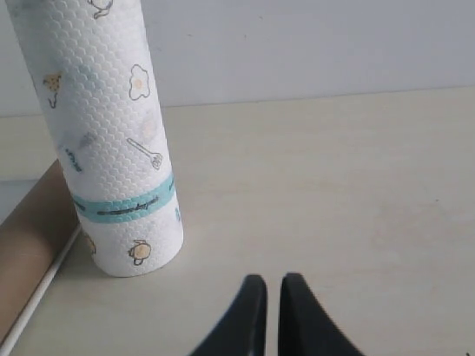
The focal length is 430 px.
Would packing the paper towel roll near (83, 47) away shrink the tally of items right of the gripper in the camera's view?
no

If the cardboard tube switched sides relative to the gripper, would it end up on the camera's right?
yes

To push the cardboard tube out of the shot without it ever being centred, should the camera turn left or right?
right

